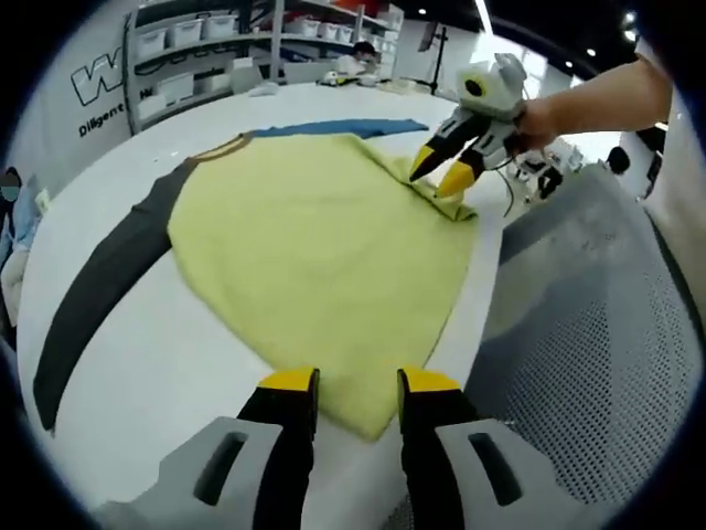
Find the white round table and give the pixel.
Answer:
(134,374)

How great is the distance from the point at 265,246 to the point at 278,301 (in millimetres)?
58

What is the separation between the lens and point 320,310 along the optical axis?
0.162 meters

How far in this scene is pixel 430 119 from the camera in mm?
637

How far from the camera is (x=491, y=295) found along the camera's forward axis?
19.1 cm

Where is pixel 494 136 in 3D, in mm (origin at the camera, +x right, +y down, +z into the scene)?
(151, -140, 196)

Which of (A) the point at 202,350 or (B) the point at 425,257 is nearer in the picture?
(A) the point at 202,350

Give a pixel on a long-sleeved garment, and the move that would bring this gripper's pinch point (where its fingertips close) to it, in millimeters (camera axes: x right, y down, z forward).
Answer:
(320, 231), offset (-32, -81, 91)

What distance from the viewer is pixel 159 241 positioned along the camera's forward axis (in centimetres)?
17.4

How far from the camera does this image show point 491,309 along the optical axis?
7.38 inches

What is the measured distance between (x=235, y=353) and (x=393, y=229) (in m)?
0.179

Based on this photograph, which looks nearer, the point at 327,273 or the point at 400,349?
the point at 400,349

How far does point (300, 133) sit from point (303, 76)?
1.254 m

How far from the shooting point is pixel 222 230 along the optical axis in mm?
199

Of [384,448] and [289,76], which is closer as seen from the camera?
[384,448]

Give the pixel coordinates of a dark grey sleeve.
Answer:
(99, 287)

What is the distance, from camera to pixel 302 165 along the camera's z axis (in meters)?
0.294

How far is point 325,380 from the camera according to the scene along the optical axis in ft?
0.427

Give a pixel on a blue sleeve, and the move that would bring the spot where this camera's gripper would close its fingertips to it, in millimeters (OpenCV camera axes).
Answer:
[343,127], offset (-25, -331, 299)

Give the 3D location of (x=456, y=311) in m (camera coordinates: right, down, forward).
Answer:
(0.080, 0.038, 0.175)

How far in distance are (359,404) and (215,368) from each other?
9.5cm
